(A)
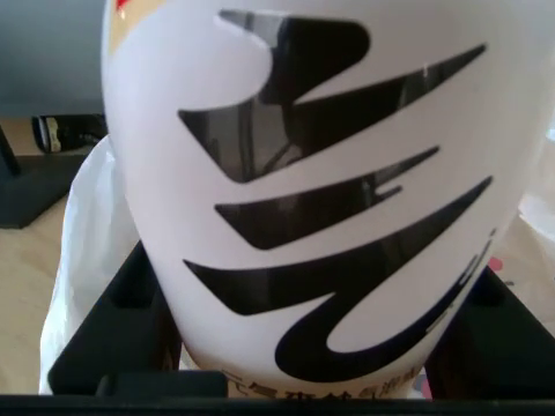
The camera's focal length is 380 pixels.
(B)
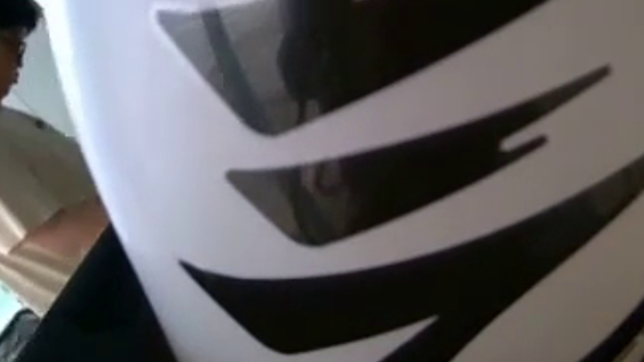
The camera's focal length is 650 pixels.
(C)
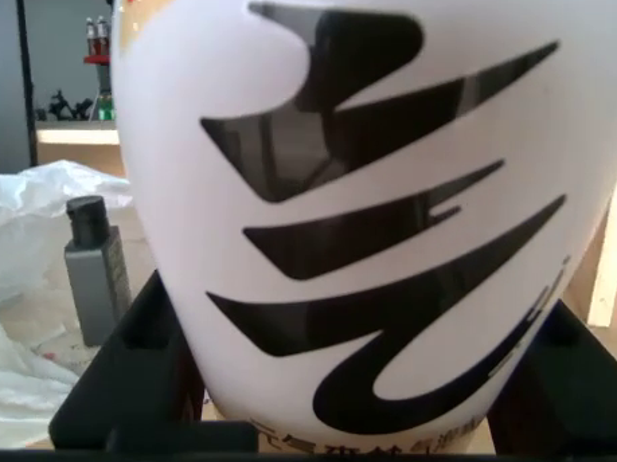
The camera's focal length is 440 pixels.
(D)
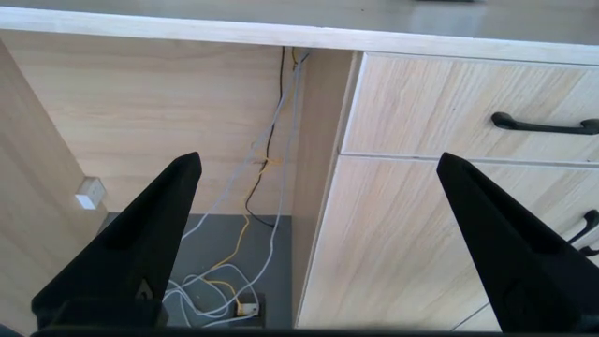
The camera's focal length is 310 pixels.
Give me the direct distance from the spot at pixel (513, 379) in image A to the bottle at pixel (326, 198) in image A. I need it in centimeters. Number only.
4.8
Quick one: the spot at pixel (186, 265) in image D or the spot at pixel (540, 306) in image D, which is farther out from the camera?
spot at pixel (186, 265) in image D
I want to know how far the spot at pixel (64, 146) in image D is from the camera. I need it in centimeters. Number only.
97.6
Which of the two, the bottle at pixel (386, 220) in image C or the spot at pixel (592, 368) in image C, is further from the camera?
spot at pixel (592, 368) in image C
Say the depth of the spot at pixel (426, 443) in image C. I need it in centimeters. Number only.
7.9
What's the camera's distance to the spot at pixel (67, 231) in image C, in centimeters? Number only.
47.8
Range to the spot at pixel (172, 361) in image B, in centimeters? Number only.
8.6
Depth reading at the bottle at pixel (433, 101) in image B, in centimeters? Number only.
5.0
